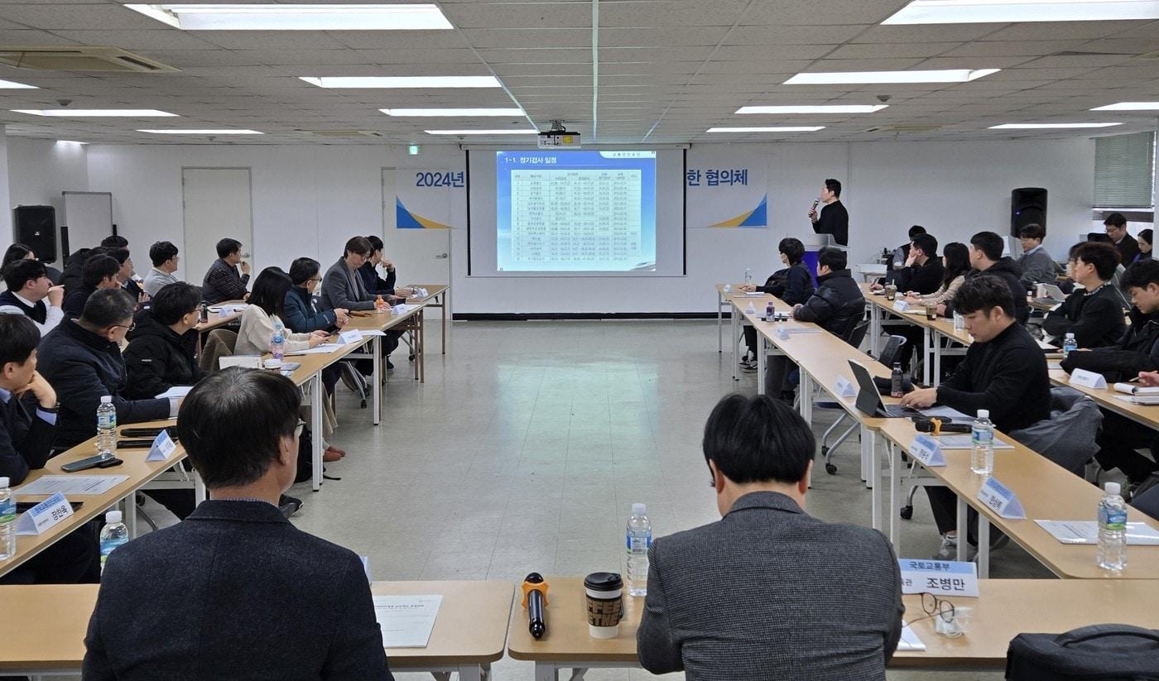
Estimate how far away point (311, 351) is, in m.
6.68
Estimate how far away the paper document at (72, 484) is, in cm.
345.9
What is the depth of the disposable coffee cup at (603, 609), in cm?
230.3
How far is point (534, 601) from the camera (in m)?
2.40
